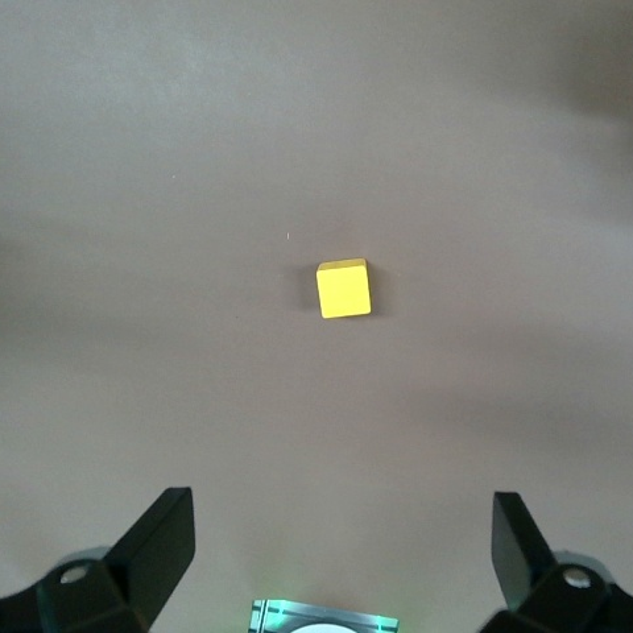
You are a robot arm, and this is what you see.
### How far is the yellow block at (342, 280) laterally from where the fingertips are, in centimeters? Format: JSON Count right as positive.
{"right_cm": -2.5}

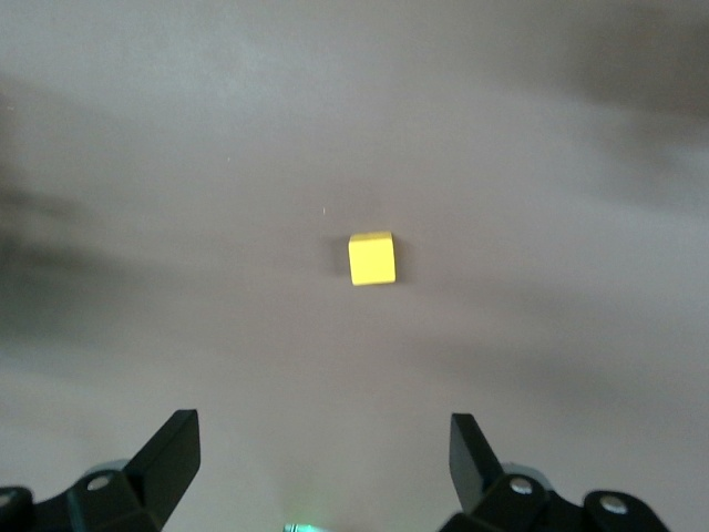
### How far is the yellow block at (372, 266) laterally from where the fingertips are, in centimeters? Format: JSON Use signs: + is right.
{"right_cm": 3.1}

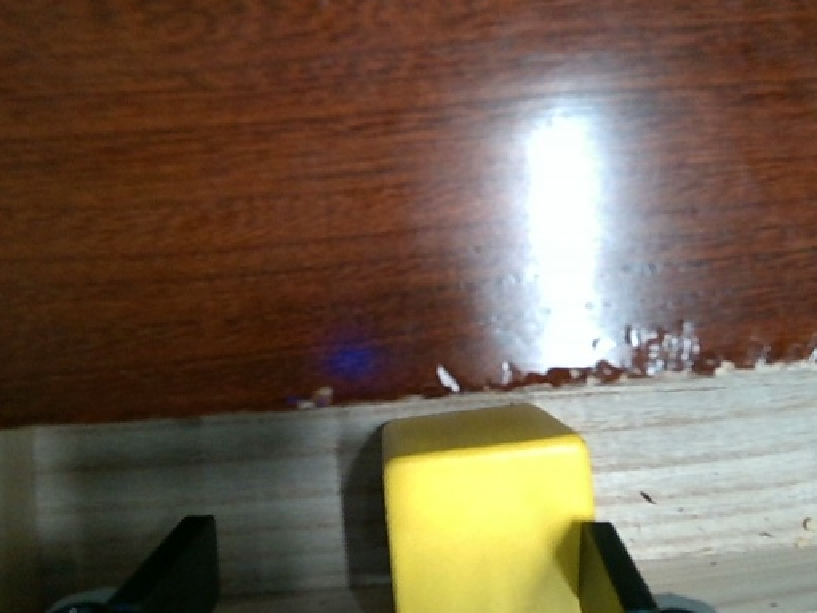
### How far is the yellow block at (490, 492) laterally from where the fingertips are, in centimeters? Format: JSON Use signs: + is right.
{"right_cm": 2.1}

